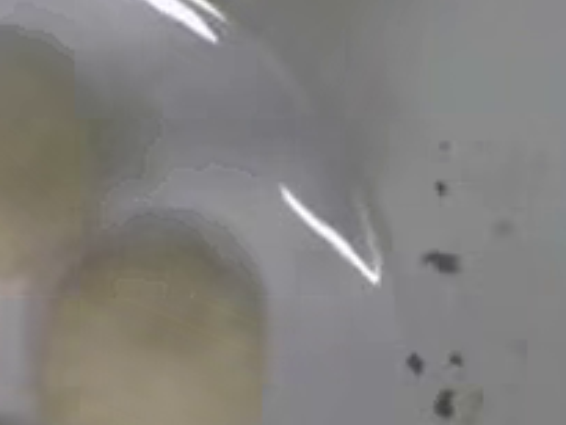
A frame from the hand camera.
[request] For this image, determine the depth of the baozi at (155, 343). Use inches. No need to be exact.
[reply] Approx. 12 inches.
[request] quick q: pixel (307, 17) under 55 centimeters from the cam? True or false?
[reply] True.
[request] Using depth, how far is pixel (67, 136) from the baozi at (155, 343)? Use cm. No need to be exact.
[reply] Approx. 8 centimeters.
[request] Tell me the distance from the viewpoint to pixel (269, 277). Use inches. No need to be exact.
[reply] Approx. 12 inches.
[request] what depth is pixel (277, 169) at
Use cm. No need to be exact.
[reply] Approx. 32 centimeters.
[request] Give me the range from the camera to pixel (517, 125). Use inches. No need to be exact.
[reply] Approx. 15 inches.
